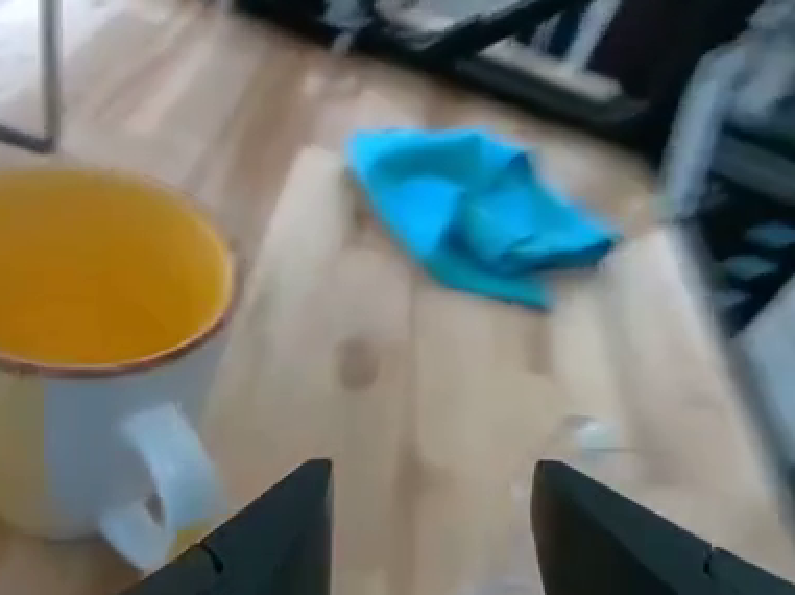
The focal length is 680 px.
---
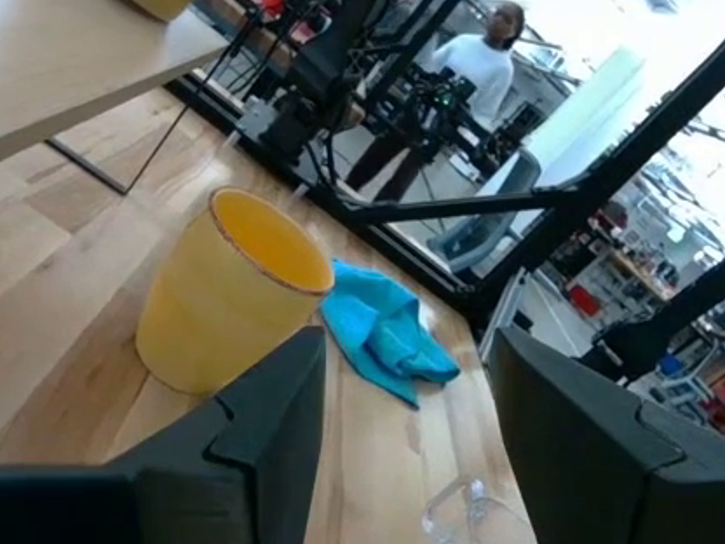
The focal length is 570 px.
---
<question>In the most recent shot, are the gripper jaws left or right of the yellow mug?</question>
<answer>right</answer>
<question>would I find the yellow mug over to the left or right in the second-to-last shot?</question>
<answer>left</answer>
